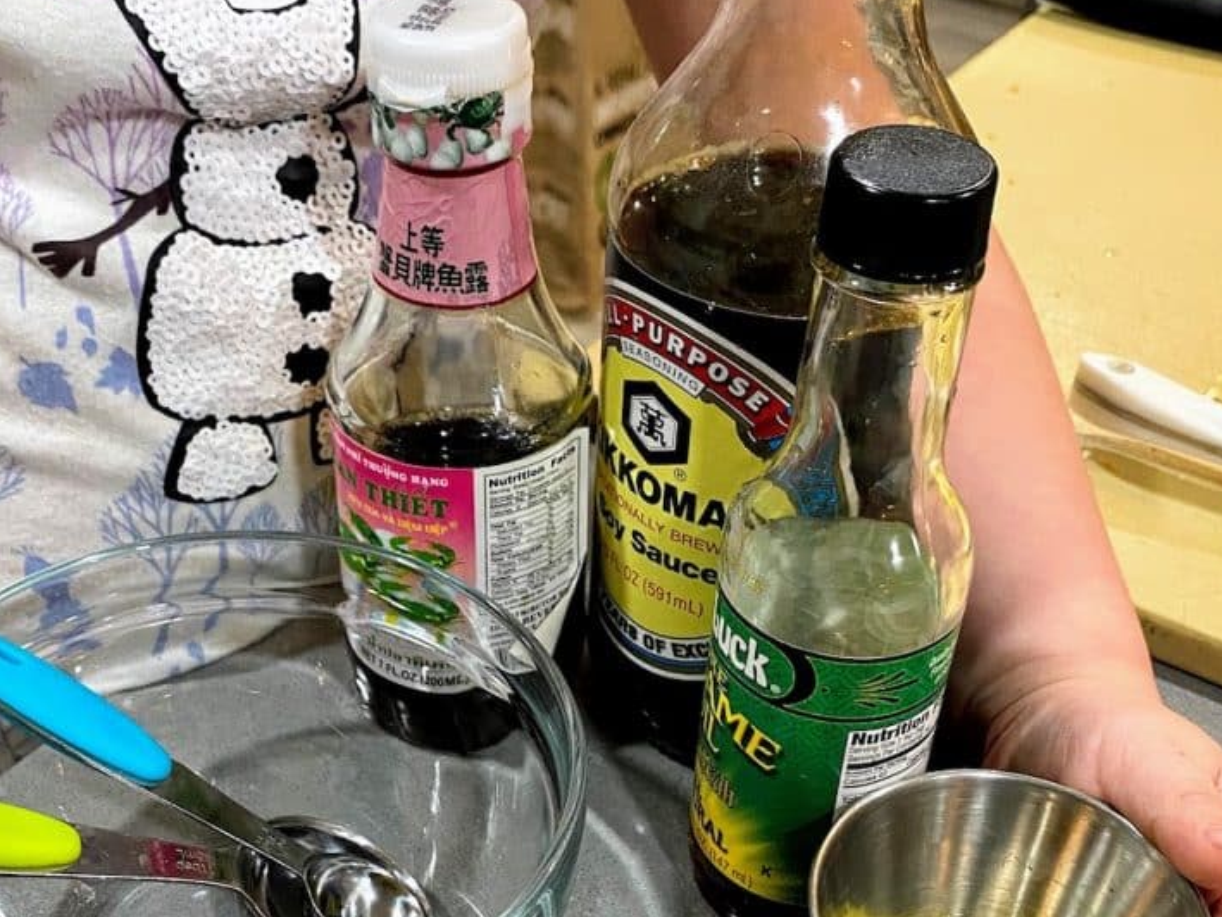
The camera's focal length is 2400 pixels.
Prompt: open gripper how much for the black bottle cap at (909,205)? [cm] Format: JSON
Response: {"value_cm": 3.2}

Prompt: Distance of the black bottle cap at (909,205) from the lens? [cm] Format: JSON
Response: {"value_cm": 42.8}

